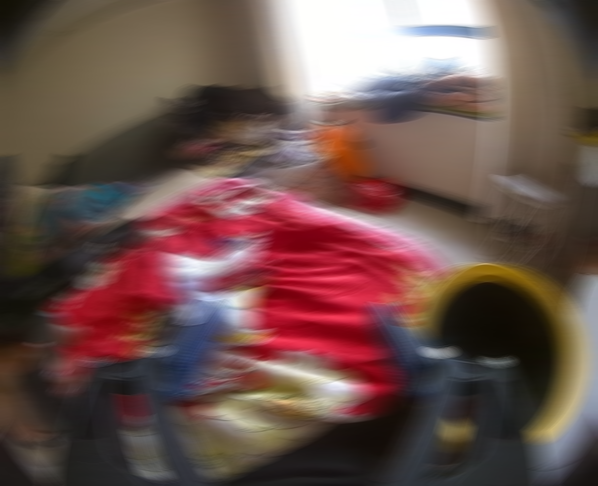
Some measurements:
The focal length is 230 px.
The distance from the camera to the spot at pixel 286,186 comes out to 1.50 m.
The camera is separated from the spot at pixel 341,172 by 1.55 m.
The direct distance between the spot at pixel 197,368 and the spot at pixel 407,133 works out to 1.61 m.
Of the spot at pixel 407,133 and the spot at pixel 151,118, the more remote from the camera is the spot at pixel 151,118.
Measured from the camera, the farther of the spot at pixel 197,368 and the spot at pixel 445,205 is the spot at pixel 445,205.
